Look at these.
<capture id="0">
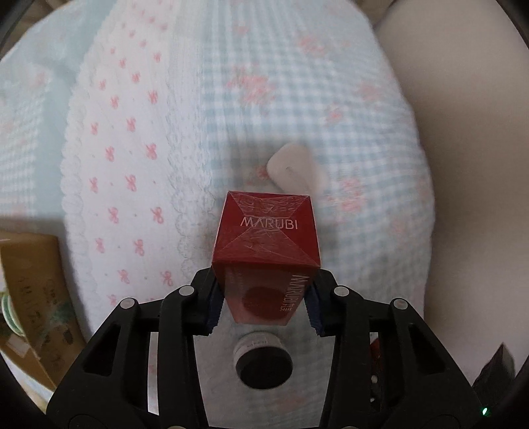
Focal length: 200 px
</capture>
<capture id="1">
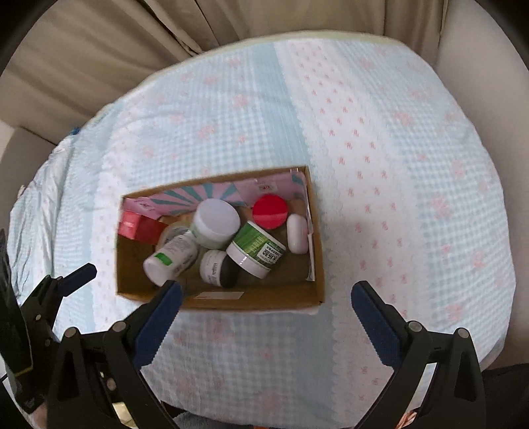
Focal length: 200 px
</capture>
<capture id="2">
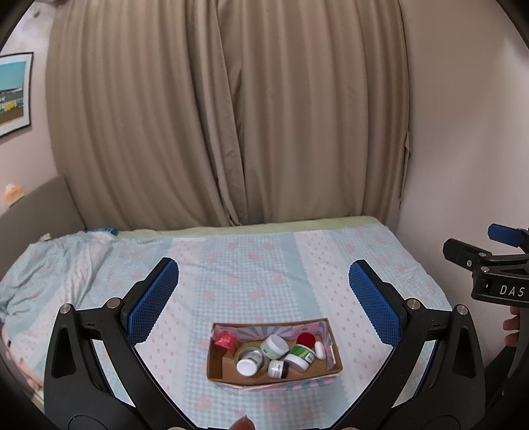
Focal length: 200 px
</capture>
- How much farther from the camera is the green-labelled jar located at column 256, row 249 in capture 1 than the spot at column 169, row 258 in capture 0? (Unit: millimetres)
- 83 millimetres.
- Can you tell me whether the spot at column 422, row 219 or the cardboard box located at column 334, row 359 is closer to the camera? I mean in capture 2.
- The cardboard box located at column 334, row 359.
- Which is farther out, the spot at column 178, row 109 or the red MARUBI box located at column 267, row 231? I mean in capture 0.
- The spot at column 178, row 109.
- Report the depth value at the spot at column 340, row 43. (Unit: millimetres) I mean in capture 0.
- Around 224 millimetres.
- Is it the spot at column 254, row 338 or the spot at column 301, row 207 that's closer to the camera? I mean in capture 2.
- The spot at column 254, row 338.
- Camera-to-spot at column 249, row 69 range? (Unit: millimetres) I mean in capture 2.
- Around 709 millimetres.
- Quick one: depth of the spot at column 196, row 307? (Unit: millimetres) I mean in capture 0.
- Around 71 millimetres.
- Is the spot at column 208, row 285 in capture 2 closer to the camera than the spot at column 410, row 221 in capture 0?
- No.
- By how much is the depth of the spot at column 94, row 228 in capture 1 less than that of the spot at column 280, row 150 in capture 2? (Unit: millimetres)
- 477 millimetres.
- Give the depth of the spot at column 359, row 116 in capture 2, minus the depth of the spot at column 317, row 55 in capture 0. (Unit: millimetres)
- 578 millimetres.
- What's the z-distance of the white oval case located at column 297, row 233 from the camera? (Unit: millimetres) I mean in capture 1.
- Around 268 millimetres.
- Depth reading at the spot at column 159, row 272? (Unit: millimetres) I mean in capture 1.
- Around 237 millimetres.
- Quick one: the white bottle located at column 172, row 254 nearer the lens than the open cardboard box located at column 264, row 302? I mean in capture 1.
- No.
